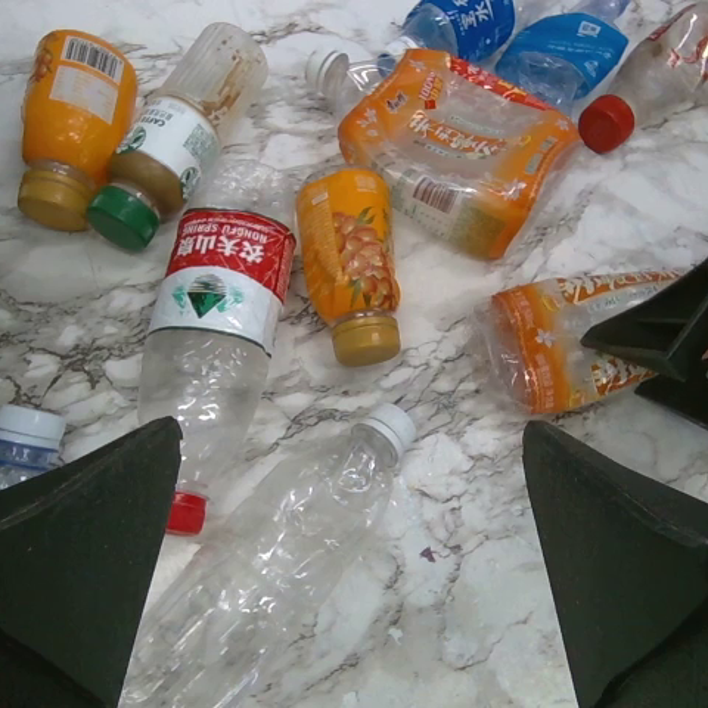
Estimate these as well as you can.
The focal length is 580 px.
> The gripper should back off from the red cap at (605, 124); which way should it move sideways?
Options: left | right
left
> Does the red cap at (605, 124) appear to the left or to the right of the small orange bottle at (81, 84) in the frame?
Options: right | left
right
